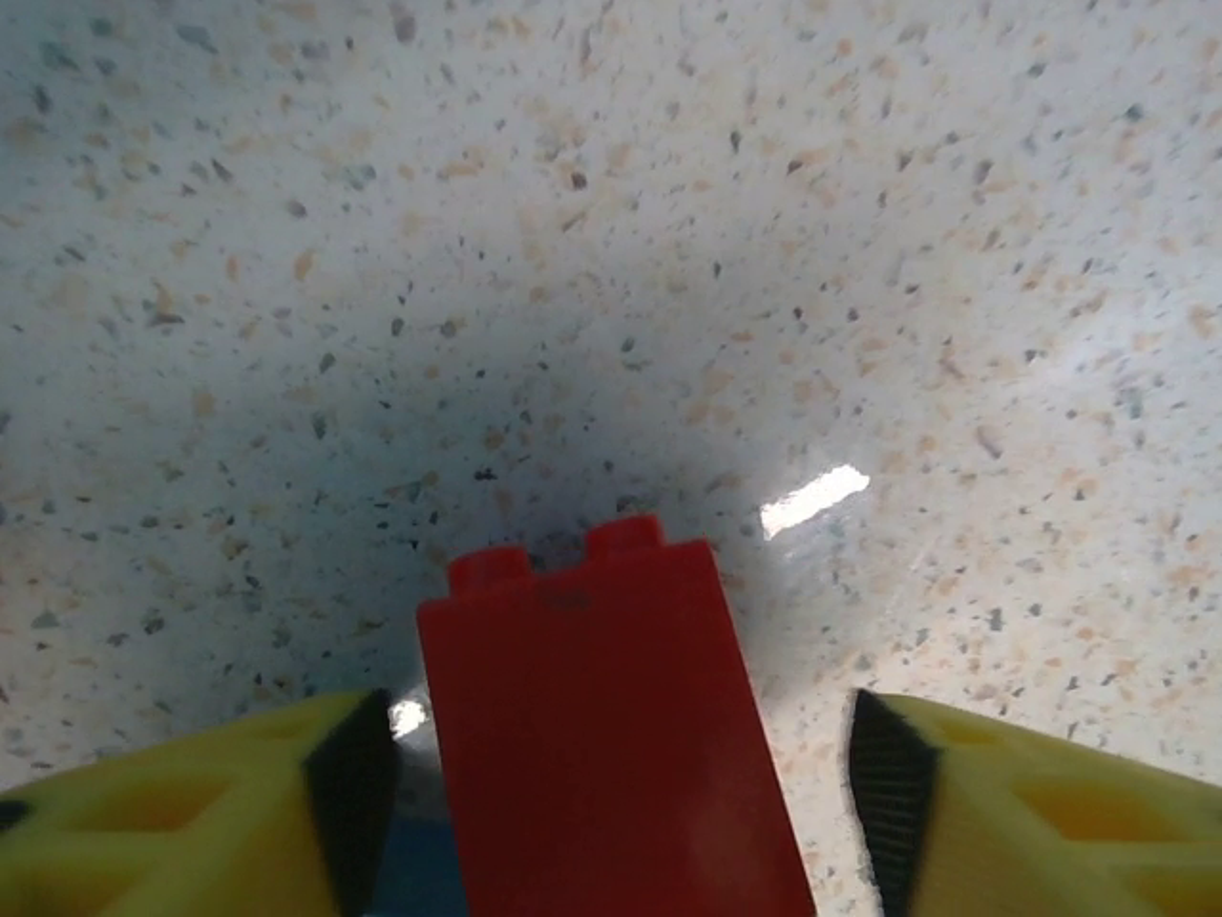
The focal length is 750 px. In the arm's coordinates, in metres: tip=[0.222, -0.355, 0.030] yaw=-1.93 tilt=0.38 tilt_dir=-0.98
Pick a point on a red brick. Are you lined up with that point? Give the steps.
Red brick: at (583, 709)
Going straight down, the gripper lands at: (621, 730)
Offset right in the picture ≈ -0.008 m
Offset up in the picture ≈ 0.012 m
Picture right, in the arm's axes = (cos(yaw), sin(yaw)) = (cos(-1.93), sin(-1.93)) = (-0.352, -0.936)
Picture up, in the arm's axes = (-sin(yaw), cos(yaw)) = (0.936, -0.352)
Move = offset right × picture right + offset up × picture up = -0.008 × (-0.352, -0.936) + 0.012 × (0.936, -0.352) = (0.014, 0.003) m
New position = tip + move = (0.222, -0.355) + (0.014, 0.003) = (0.236, -0.352) m
Length of the move = √(0.014² + 0.003²) = 0.014 m
Lined up (within 0.02 m)? 0.014 < 0.02, so yes
